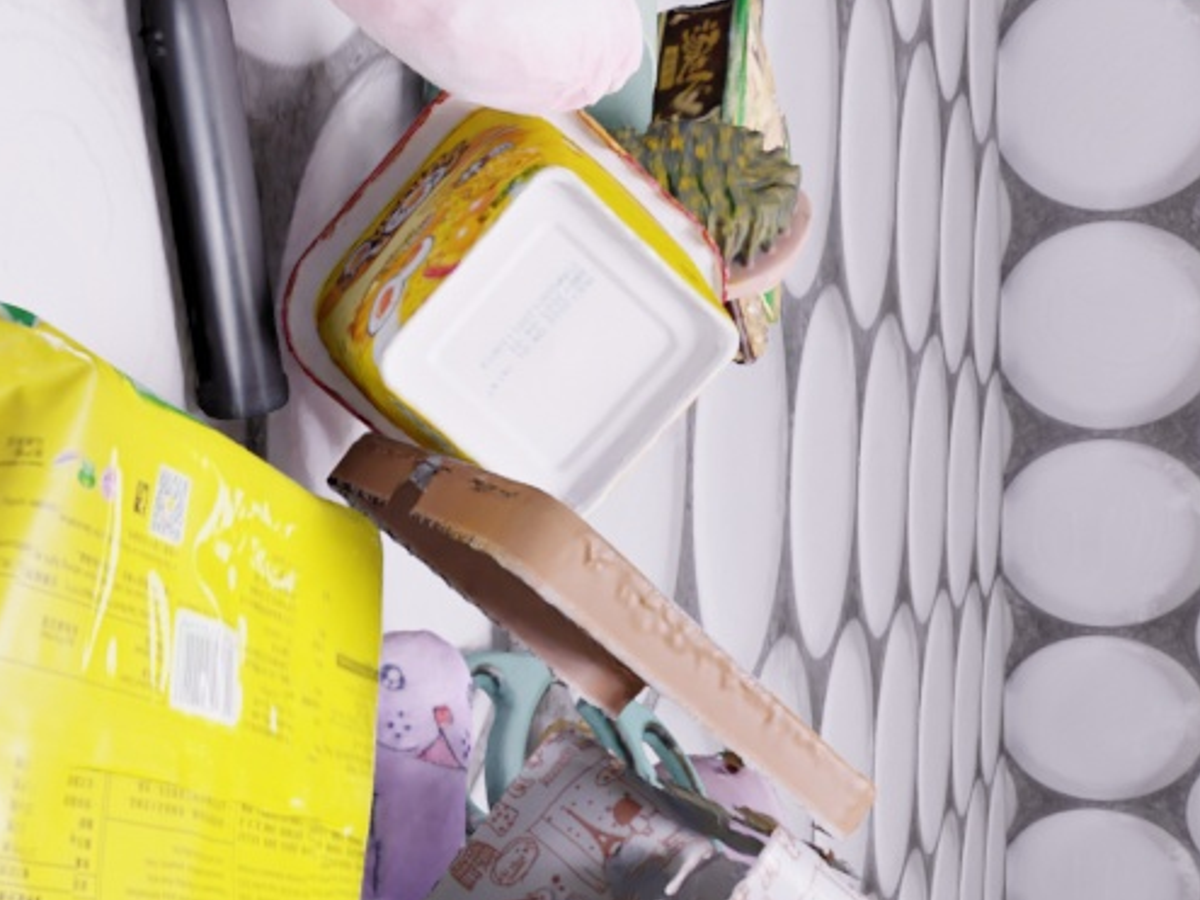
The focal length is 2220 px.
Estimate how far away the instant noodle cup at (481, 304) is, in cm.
65.6
